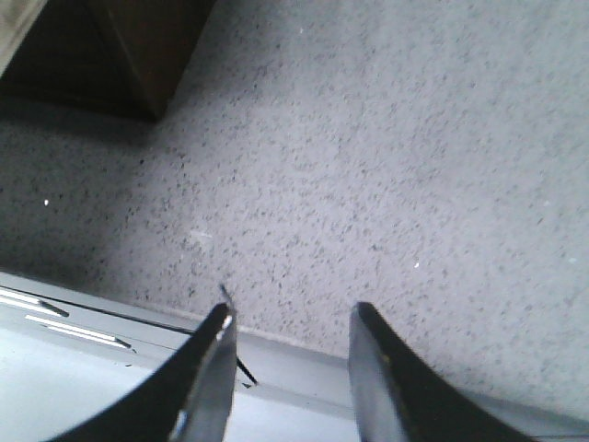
Is the surface at (392, 346) further away from the camera than the surface at (330, 87)?
Answer:
No.
Where along the depth axis is the surface at (455, 59), counting from the camera?
Answer:
0.337m.
From where this photo was taken, how far away is the surface at (165, 204)?
Answer:
0.287m.
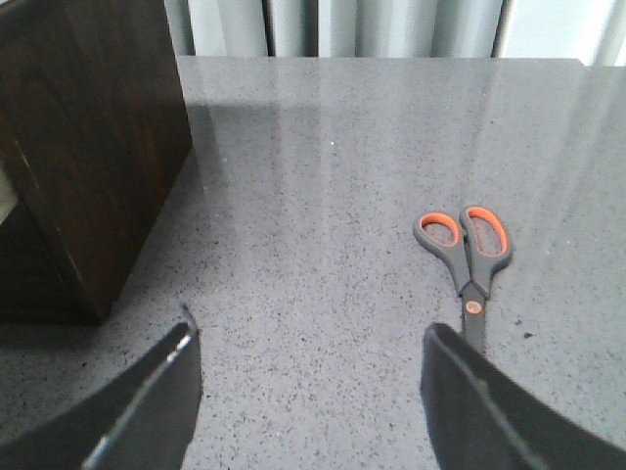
Is the surface at (79, 146) further away from the camera than the surface at (380, 102)?
Answer:
No.
Where along the depth axis is the surface at (98, 73), counting from the camera?
Answer:
0.317m.
From where this photo was taken, how far away is the surface at (450, 349)?
Answer:
0.099m.
